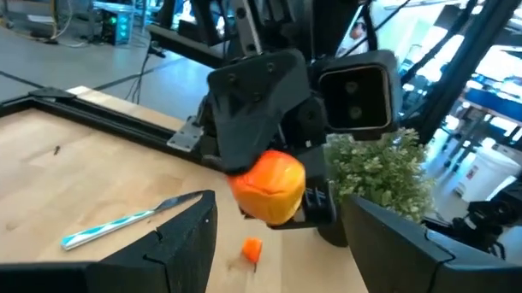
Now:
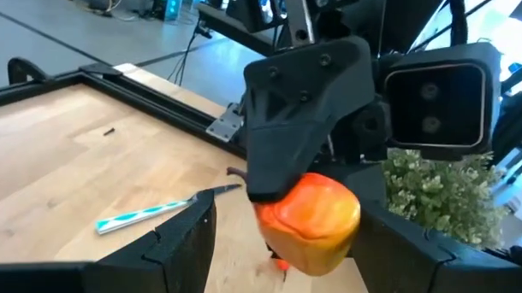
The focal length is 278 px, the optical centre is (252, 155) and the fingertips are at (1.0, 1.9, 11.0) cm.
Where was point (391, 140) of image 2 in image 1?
[327, 127]
